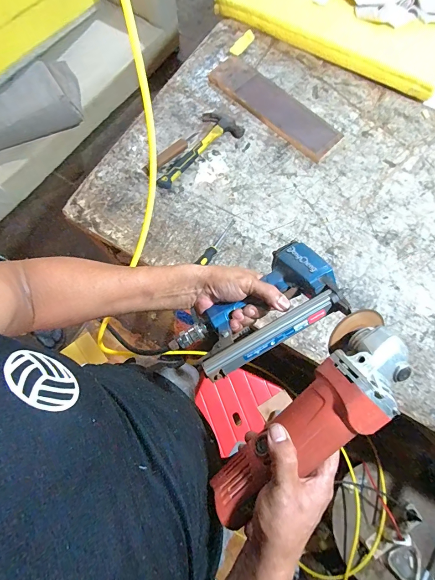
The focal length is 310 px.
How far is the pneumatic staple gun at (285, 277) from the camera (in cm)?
40.4
